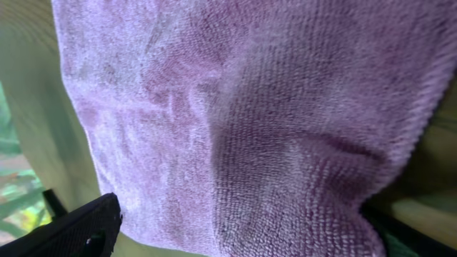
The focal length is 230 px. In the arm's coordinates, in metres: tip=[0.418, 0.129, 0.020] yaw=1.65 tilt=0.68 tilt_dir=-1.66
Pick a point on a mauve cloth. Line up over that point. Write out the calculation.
Mauve cloth: at (254, 102)
Going straight down, the gripper lands at: (225, 212)
Error right in the picture ≈ 0.006 m
Error up in the picture ≈ 0.046 m
Picture right, in the arm's axes = (cos(yaw), sin(yaw)) = (cos(1.65), sin(1.65)) = (-0.079, 0.997)
Picture up, in the arm's axes = (-sin(yaw), cos(yaw)) = (-0.997, -0.079)
Move = error right × picture right + error up × picture up = 0.006 × (-0.079, 0.997) + 0.046 × (-0.997, -0.079) = (-0.046, 0.002) m
Goal = tip + move = (0.418, 0.129) + (-0.046, 0.002) = (0.372, 0.131) m
Distance to move = √((-0.046)² + 0.002²) = 0.046 m
Lined up before the move (within 0.02 m)? 0.046 ≥ 0.02, so no
